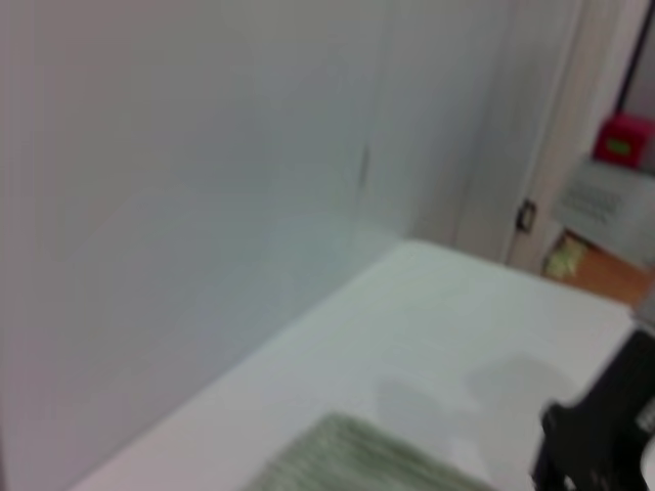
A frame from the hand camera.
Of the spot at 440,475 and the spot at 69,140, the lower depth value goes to the spot at 69,140.
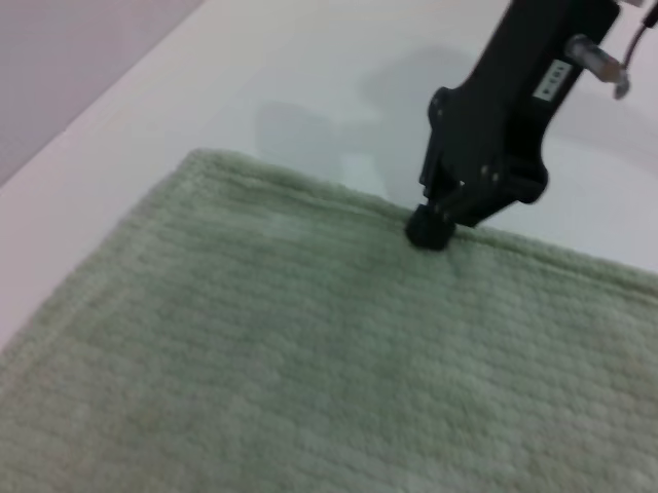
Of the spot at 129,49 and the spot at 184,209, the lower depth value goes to the spot at 184,209.
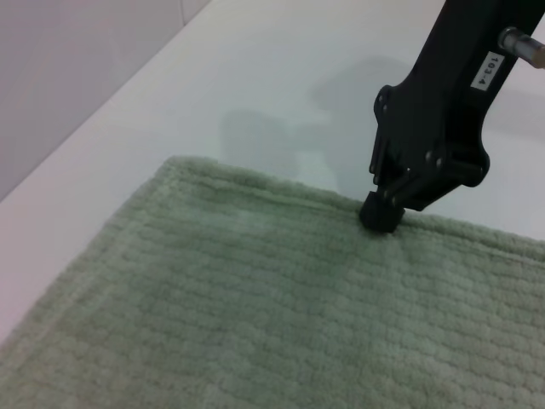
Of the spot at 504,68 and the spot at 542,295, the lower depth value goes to the spot at 504,68.
